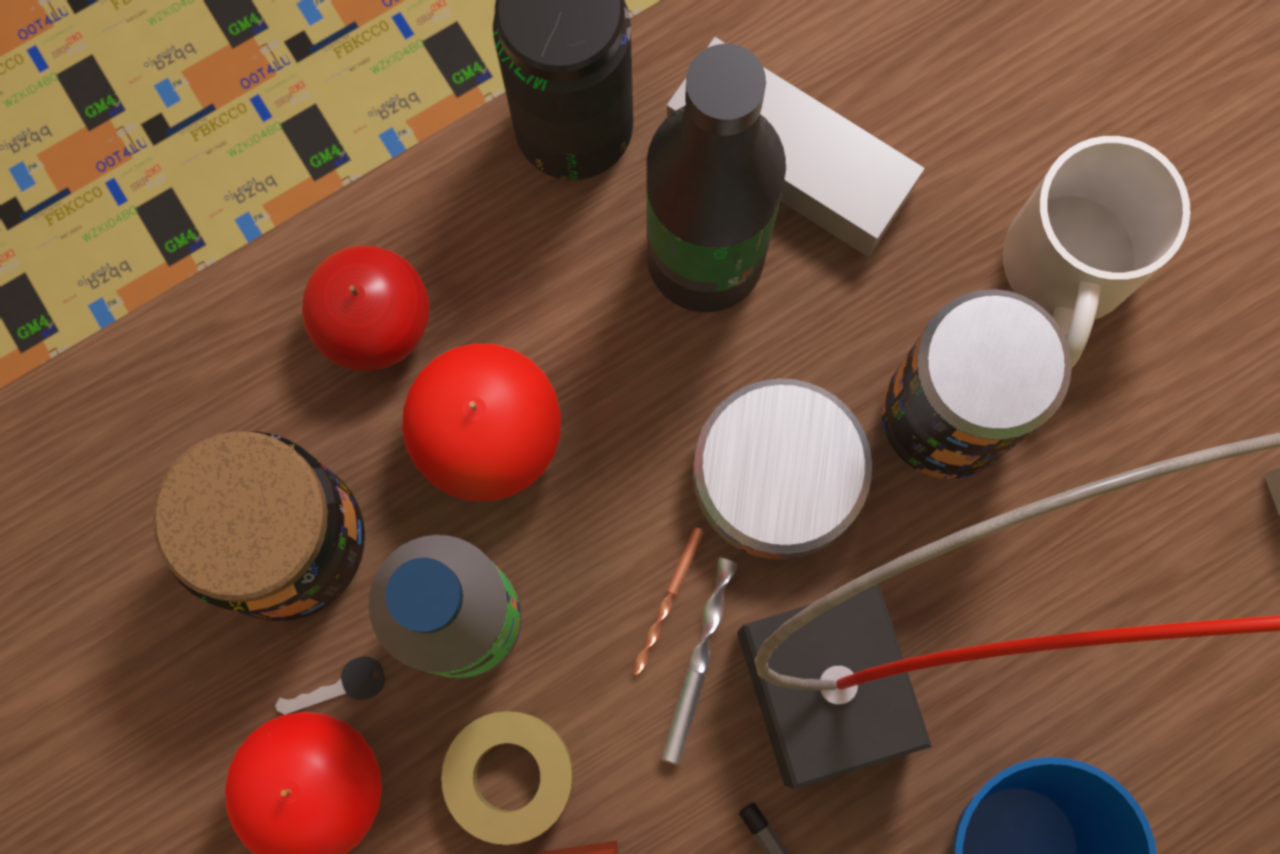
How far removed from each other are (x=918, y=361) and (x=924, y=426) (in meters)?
0.041

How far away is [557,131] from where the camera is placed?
0.781m

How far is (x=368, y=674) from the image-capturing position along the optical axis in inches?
31.81

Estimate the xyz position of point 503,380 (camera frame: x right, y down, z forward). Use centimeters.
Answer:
(-6.3, -2.1, 76.9)

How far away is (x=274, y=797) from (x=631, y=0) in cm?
128.9

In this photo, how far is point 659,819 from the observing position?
2.617ft

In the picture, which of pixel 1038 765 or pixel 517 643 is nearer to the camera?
pixel 1038 765

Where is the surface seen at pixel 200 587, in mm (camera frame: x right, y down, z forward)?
(-190, 69, 720)

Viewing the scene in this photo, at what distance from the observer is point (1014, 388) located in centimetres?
71.0

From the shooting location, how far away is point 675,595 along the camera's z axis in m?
0.813

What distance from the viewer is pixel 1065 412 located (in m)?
0.832

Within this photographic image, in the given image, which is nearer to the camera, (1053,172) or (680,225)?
(680,225)

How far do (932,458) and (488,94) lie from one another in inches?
45.37

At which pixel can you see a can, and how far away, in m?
[781,469], 0.792 m

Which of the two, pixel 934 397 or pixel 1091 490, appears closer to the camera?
pixel 1091 490

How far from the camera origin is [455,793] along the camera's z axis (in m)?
0.782

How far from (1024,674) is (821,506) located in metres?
0.132

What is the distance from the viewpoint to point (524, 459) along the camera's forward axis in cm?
77.2
